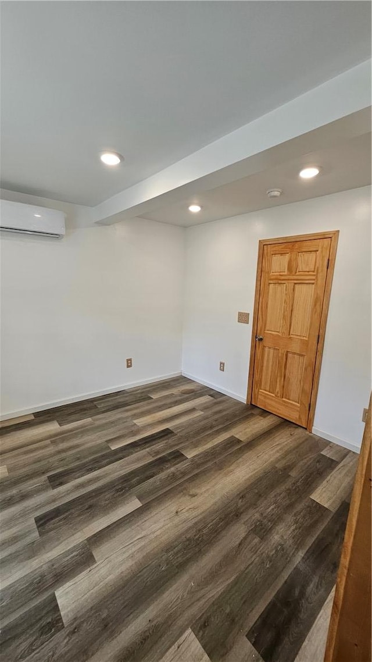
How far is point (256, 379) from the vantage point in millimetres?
3301

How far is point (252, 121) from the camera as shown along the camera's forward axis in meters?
1.42

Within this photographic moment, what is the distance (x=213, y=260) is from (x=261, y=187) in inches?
56.9

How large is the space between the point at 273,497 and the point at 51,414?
2.47 metres

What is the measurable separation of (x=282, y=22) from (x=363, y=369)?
7.97ft

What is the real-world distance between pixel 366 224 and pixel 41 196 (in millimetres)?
3236

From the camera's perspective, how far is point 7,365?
2777 mm

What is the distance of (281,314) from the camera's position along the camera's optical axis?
2.97m

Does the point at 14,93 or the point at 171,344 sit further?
the point at 171,344

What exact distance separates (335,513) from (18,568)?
1.97 m

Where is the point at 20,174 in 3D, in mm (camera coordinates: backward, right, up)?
(-2240, -1430, 1355)

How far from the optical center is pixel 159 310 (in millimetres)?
4020

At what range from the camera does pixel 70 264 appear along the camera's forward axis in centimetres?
306

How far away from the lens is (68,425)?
2.78 m

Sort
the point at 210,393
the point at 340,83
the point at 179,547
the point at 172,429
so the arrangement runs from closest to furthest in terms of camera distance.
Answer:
the point at 340,83 < the point at 179,547 < the point at 172,429 < the point at 210,393

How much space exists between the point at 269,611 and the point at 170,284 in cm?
356

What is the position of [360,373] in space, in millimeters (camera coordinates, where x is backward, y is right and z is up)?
(-2404, 1621, -391)

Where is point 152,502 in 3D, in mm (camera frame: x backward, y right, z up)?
(-1831, -236, -1210)

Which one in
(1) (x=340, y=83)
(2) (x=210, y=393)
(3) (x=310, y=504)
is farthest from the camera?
(2) (x=210, y=393)

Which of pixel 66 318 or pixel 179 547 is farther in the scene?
pixel 66 318

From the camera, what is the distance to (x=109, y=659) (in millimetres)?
1056

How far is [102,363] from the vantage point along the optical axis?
352 cm

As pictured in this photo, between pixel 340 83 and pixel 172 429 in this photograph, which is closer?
pixel 340 83
